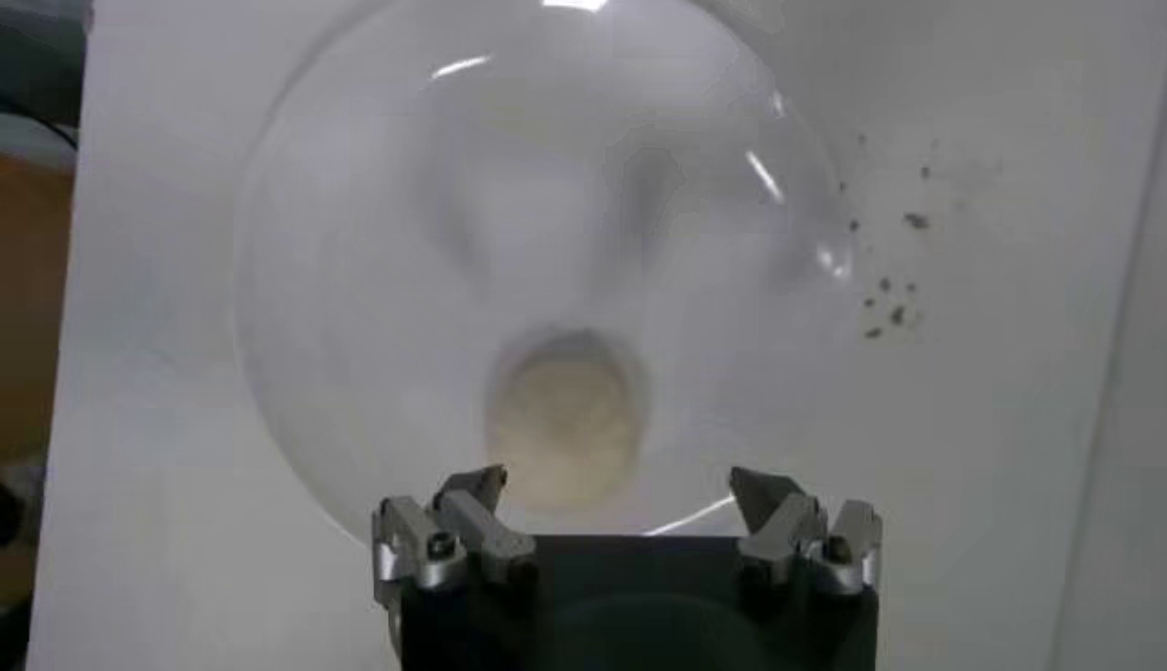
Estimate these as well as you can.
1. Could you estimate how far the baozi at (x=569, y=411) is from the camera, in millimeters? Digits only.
328
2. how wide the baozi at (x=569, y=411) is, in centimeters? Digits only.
8.3
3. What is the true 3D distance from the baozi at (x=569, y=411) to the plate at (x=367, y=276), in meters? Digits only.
0.128
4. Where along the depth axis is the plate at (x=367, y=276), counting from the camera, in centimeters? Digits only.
30.6
